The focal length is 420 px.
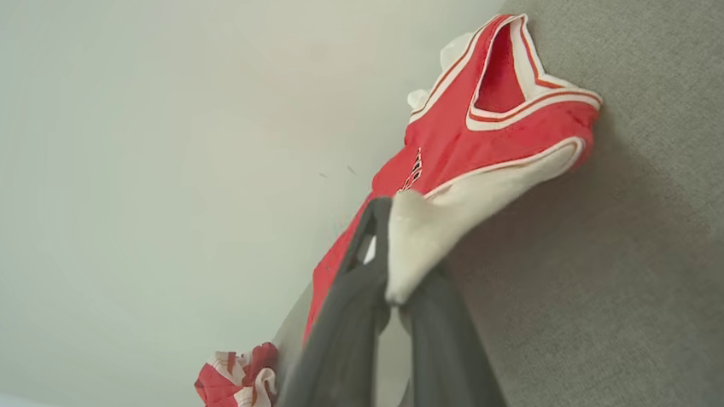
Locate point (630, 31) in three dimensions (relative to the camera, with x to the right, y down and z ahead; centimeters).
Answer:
(14.8, -9.5, 21.5)

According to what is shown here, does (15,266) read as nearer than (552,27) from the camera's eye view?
No

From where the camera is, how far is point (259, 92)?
2.073 feet

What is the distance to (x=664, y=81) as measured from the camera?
183mm

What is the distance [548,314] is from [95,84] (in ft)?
2.246

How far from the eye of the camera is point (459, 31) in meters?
0.556

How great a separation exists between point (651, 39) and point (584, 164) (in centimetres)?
7.2

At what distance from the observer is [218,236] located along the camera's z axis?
0.796m

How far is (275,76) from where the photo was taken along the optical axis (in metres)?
0.616

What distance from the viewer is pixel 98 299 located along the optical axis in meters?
0.898

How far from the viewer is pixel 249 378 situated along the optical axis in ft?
1.849

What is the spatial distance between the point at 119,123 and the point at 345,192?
0.356 metres

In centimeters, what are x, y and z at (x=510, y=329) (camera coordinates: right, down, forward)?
(7.9, 6.7, 21.7)

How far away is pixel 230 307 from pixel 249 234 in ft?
0.690

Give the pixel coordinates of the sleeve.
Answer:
(452,209)

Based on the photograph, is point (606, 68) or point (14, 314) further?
point (14, 314)

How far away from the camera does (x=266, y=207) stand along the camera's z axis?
75.3 cm

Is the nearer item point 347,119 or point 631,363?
point 631,363
